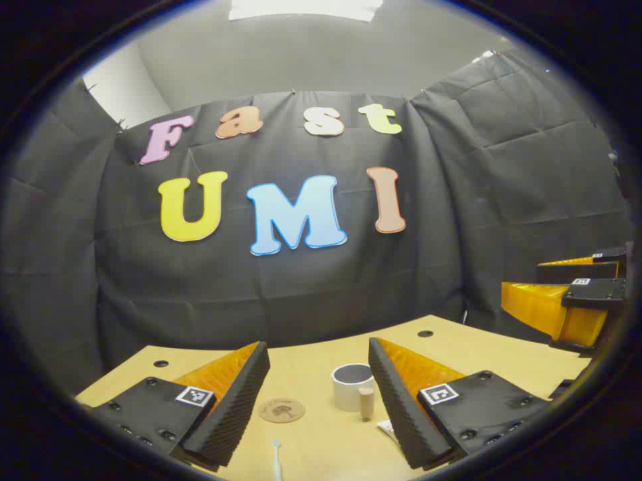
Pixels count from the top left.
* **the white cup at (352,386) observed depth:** 30.7 centimetres
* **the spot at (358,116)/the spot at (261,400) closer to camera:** the spot at (261,400)
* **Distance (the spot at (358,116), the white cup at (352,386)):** 129.2 centimetres
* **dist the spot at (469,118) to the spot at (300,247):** 114.1 centimetres
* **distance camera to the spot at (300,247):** 90.6 centimetres
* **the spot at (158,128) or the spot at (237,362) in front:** the spot at (237,362)
